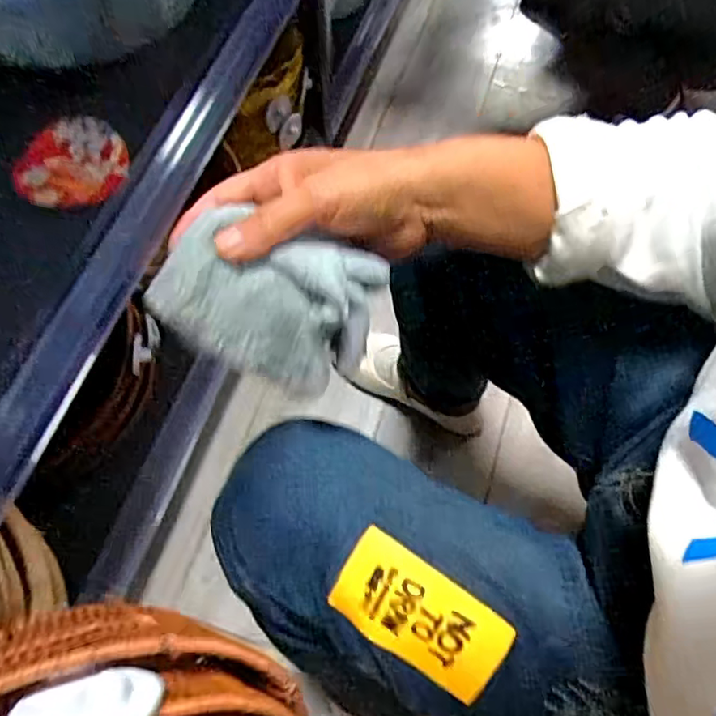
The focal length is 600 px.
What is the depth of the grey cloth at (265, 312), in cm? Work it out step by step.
Opposite edges: (168, 251), (367, 340)
Real size ~ 11.5 cm
Size in pixels = sqrt((367 - 168)**2 + (340 - 251)**2) = 218 px
Depth = focal length * real size / size in pixels = 600 * 11.5 / 218 = 31.7 cm
